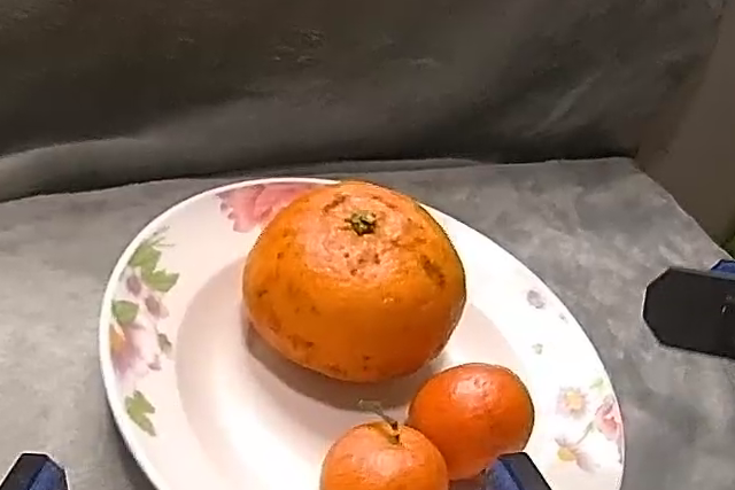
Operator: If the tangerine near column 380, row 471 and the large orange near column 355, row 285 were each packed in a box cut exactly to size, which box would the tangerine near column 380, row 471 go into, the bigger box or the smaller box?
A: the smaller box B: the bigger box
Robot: A: the smaller box
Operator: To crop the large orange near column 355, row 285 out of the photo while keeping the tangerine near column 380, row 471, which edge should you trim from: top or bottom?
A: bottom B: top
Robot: B: top
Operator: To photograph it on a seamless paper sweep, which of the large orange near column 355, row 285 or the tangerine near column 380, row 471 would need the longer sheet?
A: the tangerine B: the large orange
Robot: B: the large orange
